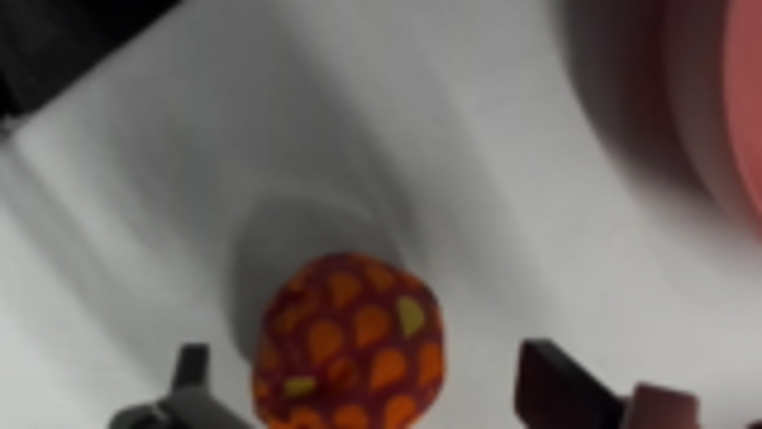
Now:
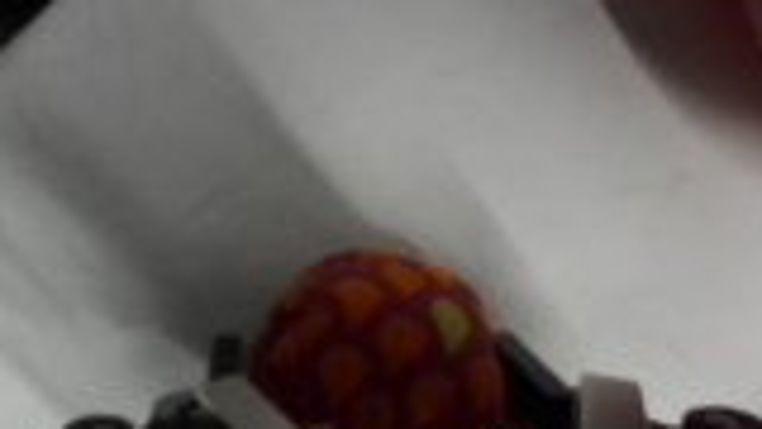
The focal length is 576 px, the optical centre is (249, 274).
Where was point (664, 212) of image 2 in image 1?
[597, 250]
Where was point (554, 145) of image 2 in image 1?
[515, 187]
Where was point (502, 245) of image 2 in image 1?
[465, 260]
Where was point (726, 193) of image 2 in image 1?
[648, 241]
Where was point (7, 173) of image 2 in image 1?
[90, 159]
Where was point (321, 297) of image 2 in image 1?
[314, 282]
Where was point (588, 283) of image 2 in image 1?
[530, 298]
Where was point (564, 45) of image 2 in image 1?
[530, 111]
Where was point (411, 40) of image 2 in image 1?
[412, 94]
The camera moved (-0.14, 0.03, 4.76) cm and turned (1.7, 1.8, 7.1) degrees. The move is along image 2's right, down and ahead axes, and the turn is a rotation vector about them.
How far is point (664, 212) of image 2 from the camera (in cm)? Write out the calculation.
Match in image 1: (597, 250)
Lens distortion: small
Corrected for the turn = (597, 250) rotated by (-1.7, -1.8, -7.1) degrees = (568, 226)
Disparity in x = 568 - 664 = -96 px
Pixels from centre = 568 - 249 = 319 px
Depth = (focal length * move right - pixels from centre * move ahead) / disparity = (576 * (-0.14) - 319 * 4.76) / (-96) = (-80.64 - 1518.44) / (-96) = -1599.08 / (-96) = 16.7 cm
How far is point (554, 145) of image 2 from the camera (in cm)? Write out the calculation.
Match in image 1: (515, 187)
Lens distortion: small
Corrected for the turn = (515, 187) rotated by (-1.7, -1.8, -7.1) degrees = (481, 175)
Disparity in x = 481 - 554 = -73 px
Pixels from centre = 481 - 249 = 232 px
Depth = (focal length * move right - pixels from centre * move ahead) / disparity = (576 * (-0.14) - 232 * 4.76) / (-73) = (-80.64 - 1104.32) / (-73) = -1184.96 / (-73) = 16.2 cm
